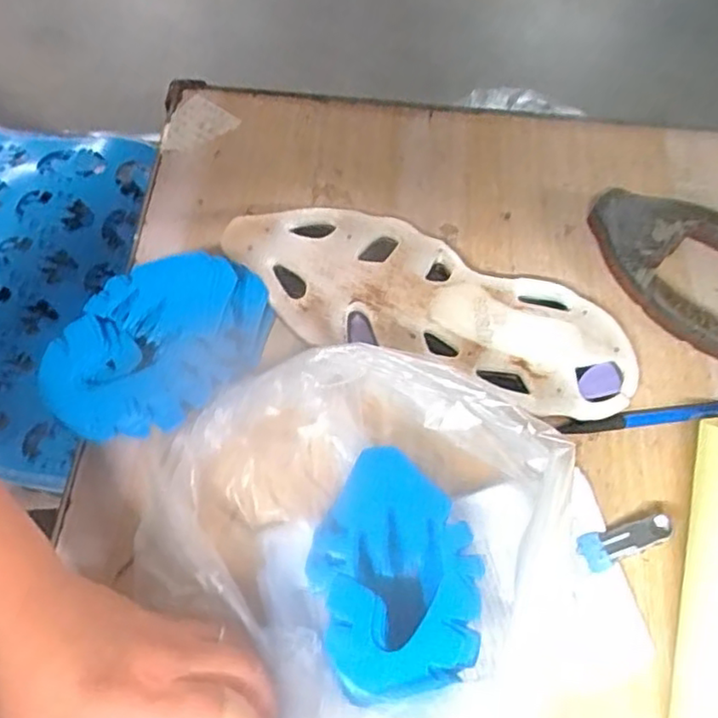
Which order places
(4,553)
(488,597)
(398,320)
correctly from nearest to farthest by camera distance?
1. (4,553)
2. (488,597)
3. (398,320)

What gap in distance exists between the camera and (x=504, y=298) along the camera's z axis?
46.5 cm

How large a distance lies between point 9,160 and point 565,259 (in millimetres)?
1019

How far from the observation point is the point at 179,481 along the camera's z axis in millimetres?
393

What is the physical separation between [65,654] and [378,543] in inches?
5.95

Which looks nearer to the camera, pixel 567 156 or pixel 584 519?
pixel 584 519

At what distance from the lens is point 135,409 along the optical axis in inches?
15.26

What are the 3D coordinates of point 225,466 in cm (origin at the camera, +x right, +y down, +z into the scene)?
(-8.1, 6.5, 40.5)

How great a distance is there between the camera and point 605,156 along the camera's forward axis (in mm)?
555

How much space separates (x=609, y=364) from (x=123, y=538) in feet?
1.068

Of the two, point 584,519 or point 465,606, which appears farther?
point 584,519

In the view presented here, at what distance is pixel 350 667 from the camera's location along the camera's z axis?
1.035ft

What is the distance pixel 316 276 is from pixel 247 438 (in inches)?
5.19

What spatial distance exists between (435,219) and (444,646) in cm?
31.5

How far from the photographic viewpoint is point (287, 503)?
1.347 ft

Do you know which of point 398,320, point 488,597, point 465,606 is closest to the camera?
point 465,606

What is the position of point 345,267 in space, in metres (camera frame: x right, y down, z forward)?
(-0.009, -0.064, 0.469)

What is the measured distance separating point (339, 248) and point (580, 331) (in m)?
0.176

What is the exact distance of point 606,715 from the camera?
36.7cm

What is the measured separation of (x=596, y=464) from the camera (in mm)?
438

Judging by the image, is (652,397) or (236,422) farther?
(652,397)

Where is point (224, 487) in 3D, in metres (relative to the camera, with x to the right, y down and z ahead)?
(-0.082, 0.078, 0.407)

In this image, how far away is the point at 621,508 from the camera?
42.5 cm
